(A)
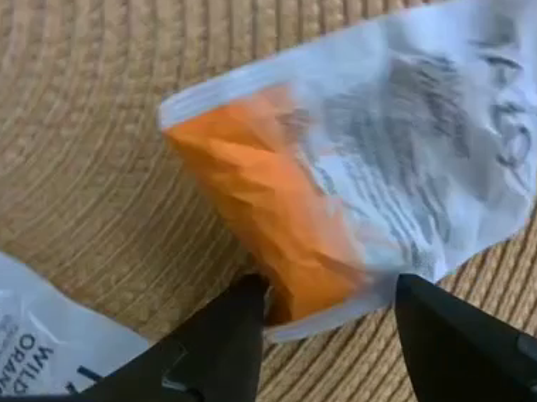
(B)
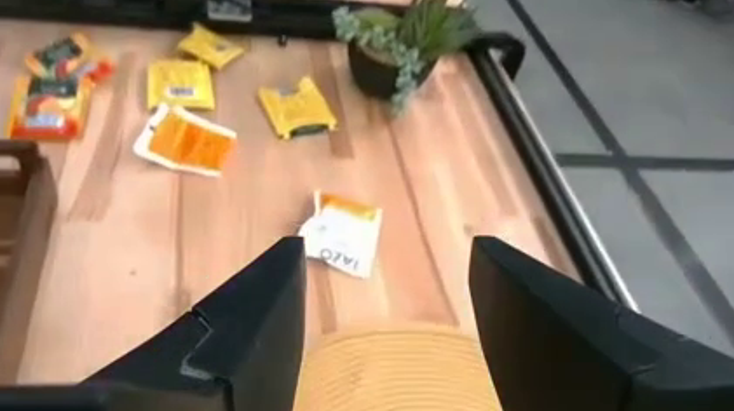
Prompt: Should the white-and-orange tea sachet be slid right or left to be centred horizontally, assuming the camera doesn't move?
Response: right

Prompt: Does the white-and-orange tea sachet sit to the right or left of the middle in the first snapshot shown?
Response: right

